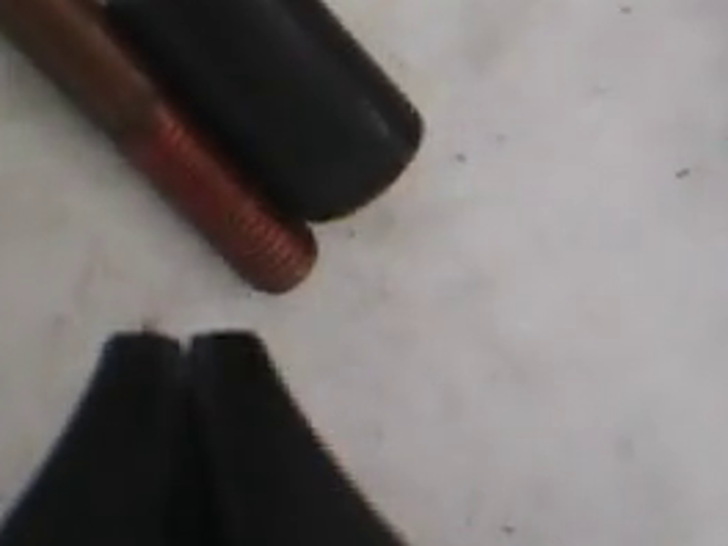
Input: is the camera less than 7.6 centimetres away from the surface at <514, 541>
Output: No
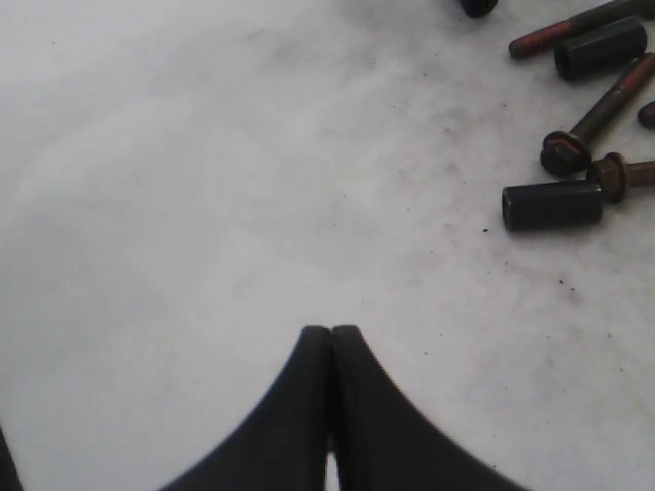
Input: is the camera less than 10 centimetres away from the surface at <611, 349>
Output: No
